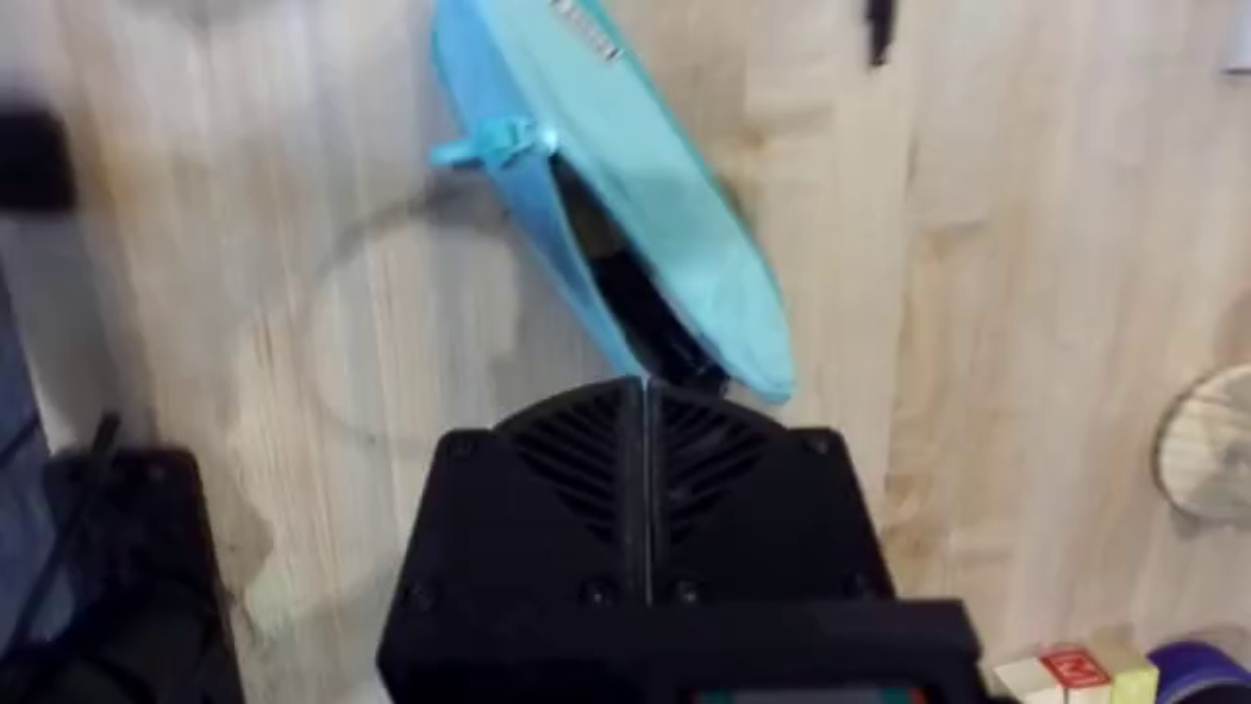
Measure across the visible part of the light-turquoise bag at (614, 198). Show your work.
Actual size ≈ 7.9 cm
Edges: (537, 252), (690, 146)
Size in pixels = √((690 − 537)² + (252 − 146)²) = 186 px
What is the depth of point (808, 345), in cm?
39.5
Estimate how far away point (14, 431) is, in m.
0.36
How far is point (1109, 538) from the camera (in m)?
0.46
